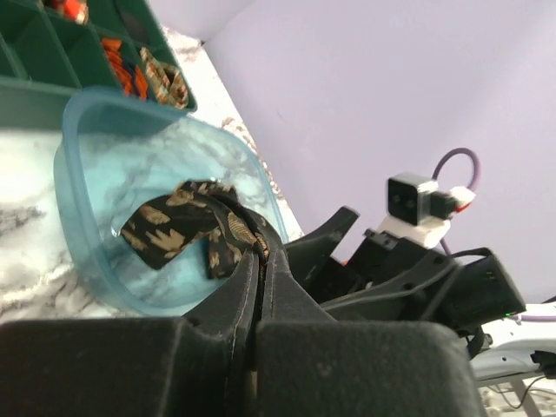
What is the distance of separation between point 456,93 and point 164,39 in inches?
23.45

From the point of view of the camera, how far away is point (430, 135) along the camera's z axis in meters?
0.764

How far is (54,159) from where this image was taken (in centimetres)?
36.6

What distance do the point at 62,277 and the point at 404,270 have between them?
1.040 ft

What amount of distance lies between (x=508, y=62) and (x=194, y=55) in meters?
0.669

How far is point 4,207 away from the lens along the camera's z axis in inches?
12.20

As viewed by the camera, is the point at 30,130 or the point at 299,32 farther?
the point at 299,32

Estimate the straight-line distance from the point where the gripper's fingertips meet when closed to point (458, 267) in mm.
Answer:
181

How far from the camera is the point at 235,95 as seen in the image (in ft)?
2.902

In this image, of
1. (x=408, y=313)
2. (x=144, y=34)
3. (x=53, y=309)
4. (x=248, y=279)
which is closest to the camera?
(x=248, y=279)

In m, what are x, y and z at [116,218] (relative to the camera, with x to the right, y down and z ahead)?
(-0.197, 0.007, 0.407)

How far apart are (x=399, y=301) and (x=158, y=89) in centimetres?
41.7

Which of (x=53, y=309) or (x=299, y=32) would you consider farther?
(x=299, y=32)

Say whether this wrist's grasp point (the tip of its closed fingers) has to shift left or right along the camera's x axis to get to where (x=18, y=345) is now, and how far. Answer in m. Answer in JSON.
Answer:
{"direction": "left", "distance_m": 0.018}

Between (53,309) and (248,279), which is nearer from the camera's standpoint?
(248,279)

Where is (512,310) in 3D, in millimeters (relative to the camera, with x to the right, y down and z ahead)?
(202, 85, 292)

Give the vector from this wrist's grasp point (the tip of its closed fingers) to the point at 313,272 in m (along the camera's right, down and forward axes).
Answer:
(0.038, 0.040, 0.184)

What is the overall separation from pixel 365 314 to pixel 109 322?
0.750 feet

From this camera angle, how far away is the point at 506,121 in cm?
71.5

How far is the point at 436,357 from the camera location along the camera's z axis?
3.1cm

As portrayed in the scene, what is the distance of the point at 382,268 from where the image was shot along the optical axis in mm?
299

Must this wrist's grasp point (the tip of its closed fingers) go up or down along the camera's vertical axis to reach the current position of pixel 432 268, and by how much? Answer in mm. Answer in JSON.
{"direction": "down", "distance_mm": 24}

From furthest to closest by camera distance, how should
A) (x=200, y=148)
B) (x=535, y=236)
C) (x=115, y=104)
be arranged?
(x=535, y=236) > (x=200, y=148) > (x=115, y=104)

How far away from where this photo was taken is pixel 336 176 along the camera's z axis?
85.1 cm

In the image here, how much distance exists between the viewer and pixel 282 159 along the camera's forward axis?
884mm

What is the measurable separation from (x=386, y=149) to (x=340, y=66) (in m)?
0.220

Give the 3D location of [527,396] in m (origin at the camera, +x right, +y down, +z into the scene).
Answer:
(0.572, 0.426, 0.780)
